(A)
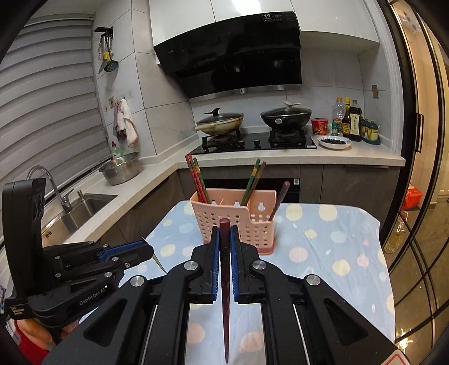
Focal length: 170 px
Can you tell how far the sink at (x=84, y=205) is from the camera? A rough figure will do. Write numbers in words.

Seventy-eight centimetres.

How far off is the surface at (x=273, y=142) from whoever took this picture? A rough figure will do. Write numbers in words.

Ninety-seven centimetres.

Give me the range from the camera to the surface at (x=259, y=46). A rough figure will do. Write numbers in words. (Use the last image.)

Seventy-two centimetres.

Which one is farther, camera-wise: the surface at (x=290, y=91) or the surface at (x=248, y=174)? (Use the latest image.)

The surface at (x=290, y=91).

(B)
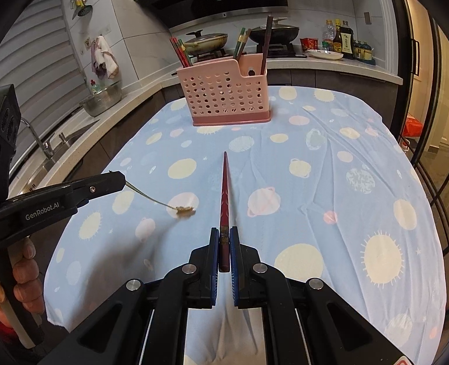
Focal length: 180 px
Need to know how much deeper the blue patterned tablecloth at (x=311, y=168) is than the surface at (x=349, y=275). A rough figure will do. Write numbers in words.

Eleven centimetres.

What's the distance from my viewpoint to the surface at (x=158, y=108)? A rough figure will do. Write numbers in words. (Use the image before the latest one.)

Ninety-nine centimetres.

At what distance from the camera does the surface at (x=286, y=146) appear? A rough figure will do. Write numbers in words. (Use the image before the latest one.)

Ninety centimetres.

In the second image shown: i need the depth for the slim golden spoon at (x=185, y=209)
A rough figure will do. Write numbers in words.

Twenty-four centimetres.

